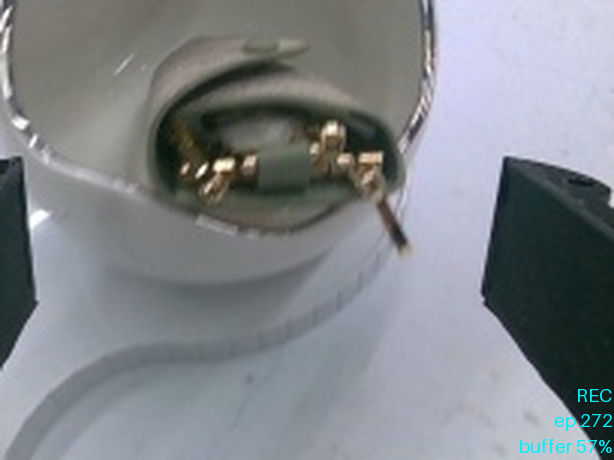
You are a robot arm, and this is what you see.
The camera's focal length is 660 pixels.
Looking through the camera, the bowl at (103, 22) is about 20.7 cm away.
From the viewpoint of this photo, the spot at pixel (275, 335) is 22.1 cm away.
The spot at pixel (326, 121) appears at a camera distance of 15.3 cm.
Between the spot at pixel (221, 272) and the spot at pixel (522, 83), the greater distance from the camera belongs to the spot at pixel (522, 83).
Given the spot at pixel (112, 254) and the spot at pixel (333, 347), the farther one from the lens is the spot at pixel (333, 347).
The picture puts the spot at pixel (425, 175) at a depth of 26.5 cm.
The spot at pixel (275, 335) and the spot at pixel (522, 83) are 15.9 cm apart.
